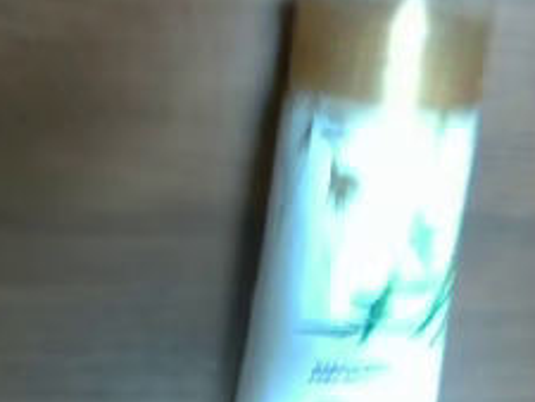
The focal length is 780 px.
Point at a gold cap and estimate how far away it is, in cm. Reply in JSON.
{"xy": [391, 48], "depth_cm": 16.6}
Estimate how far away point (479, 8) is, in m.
0.211
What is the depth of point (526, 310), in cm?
24.3
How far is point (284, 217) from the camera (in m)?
0.189
